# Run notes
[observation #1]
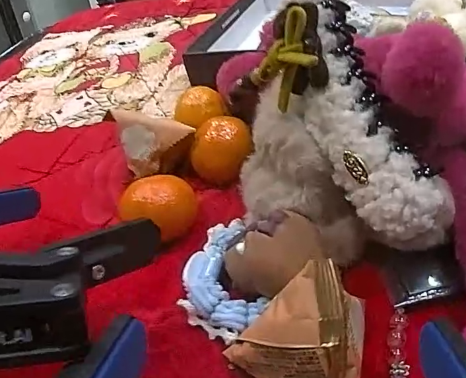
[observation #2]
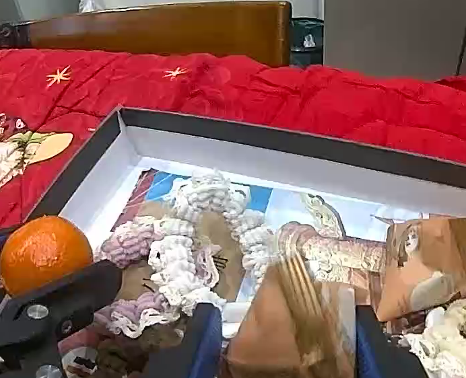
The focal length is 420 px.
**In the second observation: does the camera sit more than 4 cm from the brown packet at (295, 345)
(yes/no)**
Yes

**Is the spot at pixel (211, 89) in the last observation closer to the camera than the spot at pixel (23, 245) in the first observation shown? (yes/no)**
No

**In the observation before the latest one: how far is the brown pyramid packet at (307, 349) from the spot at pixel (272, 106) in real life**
9.8 cm

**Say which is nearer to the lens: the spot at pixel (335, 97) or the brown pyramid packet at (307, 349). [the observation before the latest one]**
The brown pyramid packet at (307, 349)

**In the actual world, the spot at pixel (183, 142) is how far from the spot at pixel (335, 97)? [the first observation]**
10.6 cm

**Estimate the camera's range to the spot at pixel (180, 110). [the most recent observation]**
30.2 cm

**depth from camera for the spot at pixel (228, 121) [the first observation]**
22.8 cm

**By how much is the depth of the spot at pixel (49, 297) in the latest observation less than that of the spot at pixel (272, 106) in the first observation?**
4.5 cm

